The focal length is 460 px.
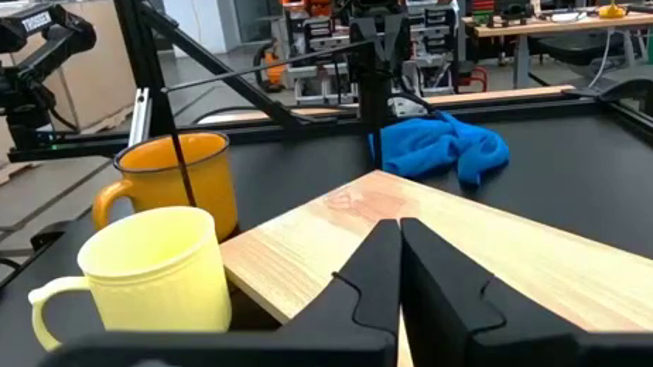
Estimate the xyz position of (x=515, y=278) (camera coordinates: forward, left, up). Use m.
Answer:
(0.291, -0.121, -0.061)

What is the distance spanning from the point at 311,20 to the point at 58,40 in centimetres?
143.1

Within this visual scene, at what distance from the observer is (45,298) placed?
28.5 centimetres

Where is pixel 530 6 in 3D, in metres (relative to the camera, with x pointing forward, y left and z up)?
(2.221, -1.033, 0.896)

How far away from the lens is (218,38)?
466.5 centimetres

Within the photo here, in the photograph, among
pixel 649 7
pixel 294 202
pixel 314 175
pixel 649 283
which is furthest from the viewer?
pixel 649 7

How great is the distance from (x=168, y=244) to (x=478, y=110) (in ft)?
1.729

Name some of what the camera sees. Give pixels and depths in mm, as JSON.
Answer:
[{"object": "board", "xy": [563, 271], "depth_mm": 291}]

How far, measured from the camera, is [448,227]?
13.98 inches

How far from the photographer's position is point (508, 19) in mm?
2130

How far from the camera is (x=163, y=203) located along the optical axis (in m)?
0.426

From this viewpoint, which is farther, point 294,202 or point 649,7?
point 649,7

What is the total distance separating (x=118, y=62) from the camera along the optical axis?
135.14 inches

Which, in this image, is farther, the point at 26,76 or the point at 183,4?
the point at 183,4

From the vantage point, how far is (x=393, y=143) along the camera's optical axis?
1.957 ft

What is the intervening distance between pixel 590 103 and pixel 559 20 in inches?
62.78

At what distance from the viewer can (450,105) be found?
73.8 centimetres

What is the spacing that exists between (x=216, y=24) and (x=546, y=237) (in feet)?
15.614
